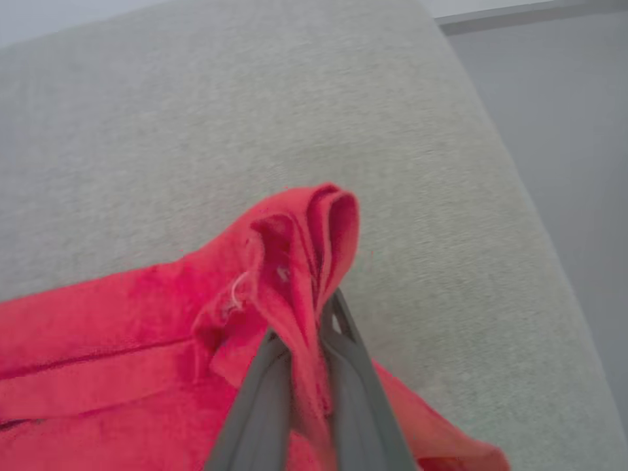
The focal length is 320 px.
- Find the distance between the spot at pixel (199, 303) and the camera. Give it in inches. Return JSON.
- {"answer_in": 6}
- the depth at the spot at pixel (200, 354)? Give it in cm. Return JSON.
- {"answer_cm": 15}
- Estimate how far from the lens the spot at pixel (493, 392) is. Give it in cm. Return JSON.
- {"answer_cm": 18}
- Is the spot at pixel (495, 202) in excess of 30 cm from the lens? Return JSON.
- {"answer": false}
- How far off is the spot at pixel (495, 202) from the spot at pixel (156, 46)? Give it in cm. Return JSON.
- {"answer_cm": 29}
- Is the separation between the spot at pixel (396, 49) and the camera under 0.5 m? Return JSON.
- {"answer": true}
